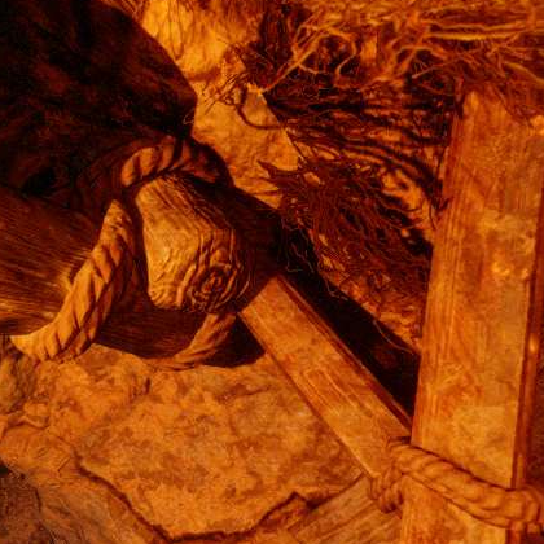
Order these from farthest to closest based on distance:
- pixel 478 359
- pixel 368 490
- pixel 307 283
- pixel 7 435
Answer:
pixel 7 435 → pixel 307 283 → pixel 368 490 → pixel 478 359

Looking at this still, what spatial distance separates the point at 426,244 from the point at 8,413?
202 cm

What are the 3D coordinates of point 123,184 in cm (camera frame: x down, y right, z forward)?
(-23, -40, 110)

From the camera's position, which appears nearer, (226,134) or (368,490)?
(368,490)

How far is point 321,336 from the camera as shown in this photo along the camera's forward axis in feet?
3.80

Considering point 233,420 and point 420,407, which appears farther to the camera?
point 233,420

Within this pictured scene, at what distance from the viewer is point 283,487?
1.62 metres

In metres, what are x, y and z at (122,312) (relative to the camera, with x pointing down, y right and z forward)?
(0.11, -0.40, 1.05)

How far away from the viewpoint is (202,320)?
1340 mm

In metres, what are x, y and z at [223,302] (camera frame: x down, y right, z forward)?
(0.09, -0.15, 1.20)

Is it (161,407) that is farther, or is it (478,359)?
(161,407)

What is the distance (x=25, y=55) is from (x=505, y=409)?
1430mm

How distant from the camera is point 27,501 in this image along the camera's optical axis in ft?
7.91

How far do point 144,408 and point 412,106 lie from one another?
1.70m

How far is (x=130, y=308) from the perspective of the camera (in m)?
1.07

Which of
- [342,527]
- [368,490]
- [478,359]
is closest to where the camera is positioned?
[478,359]

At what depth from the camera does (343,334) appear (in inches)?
48.6

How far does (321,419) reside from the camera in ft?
3.64

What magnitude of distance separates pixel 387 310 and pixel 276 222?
463mm

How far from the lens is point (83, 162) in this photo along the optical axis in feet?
4.48

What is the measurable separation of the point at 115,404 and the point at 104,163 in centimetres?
142

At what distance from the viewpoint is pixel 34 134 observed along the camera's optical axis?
1.33 meters
